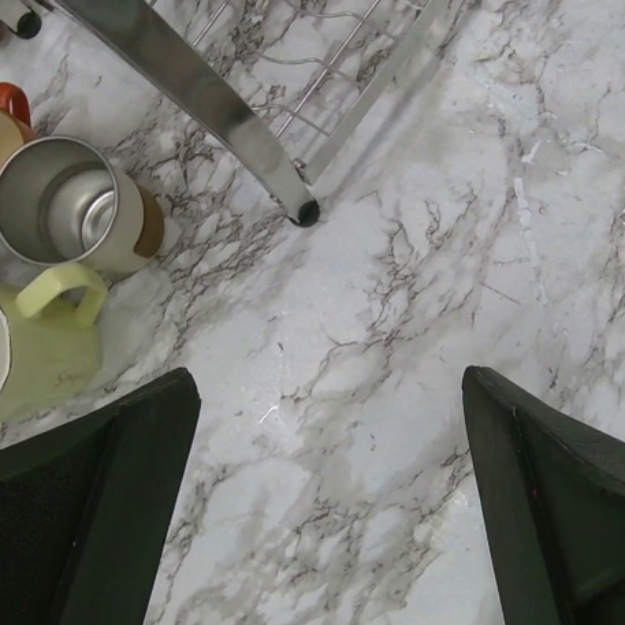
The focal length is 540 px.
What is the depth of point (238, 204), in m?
0.385
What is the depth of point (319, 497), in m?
0.369
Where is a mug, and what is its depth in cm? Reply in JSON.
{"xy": [4, 353], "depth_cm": 28.6}
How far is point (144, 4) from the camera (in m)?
0.183
